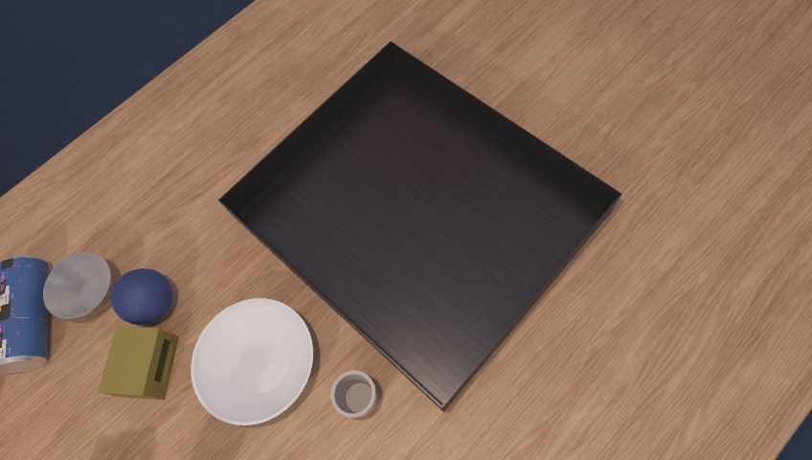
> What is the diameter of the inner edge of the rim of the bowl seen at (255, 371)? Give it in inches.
5 inches
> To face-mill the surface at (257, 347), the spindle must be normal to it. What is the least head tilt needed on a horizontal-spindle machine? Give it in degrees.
90 degrees
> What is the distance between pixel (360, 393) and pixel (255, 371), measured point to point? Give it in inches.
5 inches
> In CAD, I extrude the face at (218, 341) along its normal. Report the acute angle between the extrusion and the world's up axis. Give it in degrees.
40 degrees
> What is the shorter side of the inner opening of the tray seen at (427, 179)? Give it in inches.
12 inches
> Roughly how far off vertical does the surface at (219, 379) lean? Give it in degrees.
54 degrees
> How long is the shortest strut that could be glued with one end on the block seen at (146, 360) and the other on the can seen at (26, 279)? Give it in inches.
4 inches
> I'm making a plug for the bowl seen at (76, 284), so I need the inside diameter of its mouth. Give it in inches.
3 inches
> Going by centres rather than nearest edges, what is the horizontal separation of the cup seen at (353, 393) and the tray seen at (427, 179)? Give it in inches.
9 inches
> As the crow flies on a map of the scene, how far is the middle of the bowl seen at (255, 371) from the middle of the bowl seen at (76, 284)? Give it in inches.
10 inches
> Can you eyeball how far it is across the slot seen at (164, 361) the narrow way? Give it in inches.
1 inch
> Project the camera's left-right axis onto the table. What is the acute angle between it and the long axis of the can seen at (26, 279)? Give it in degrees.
76 degrees
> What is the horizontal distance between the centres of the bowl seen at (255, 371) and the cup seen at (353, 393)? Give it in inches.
5 inches
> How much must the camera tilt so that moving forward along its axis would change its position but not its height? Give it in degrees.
66 degrees
